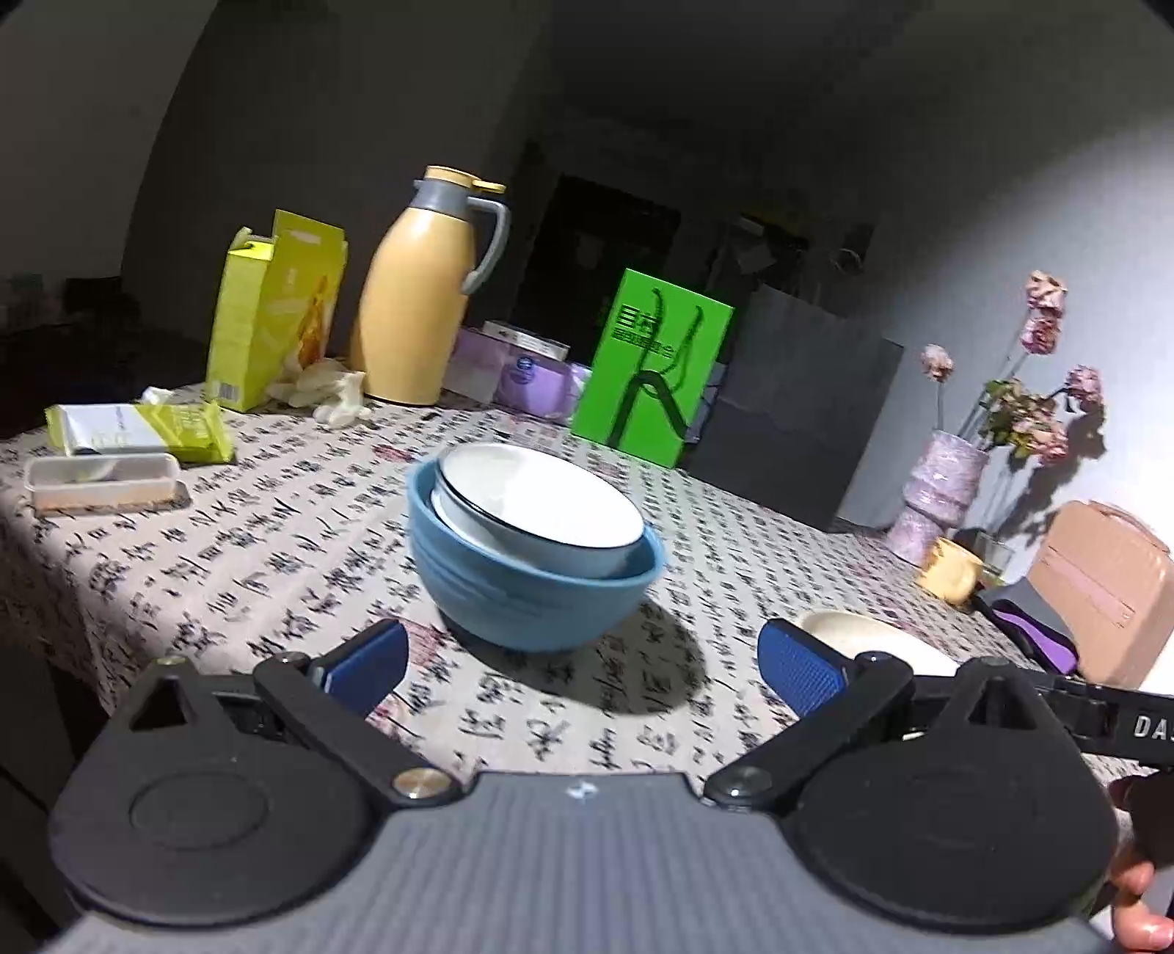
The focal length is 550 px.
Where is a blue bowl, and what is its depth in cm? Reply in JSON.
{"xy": [511, 604], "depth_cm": 25.2}
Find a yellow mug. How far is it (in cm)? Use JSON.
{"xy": [952, 571], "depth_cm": 70.4}
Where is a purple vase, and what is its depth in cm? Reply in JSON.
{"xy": [939, 492], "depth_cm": 82.9}
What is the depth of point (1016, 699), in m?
0.07
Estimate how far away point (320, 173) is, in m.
2.46
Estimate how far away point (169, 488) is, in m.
0.28
